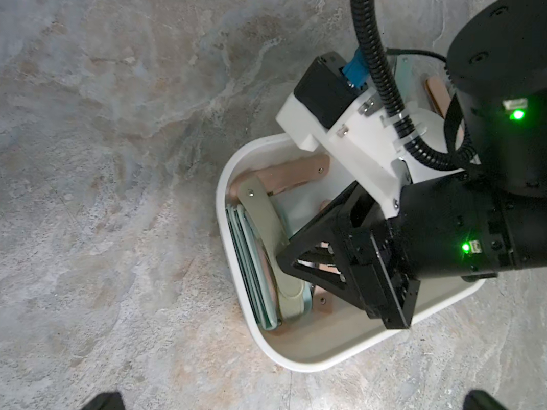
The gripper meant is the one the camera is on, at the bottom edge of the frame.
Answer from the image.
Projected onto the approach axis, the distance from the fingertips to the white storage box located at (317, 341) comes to 13.9 centimetres.
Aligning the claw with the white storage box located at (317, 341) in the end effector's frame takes 2.3 centimetres to the right and 12.2 centimetres down.
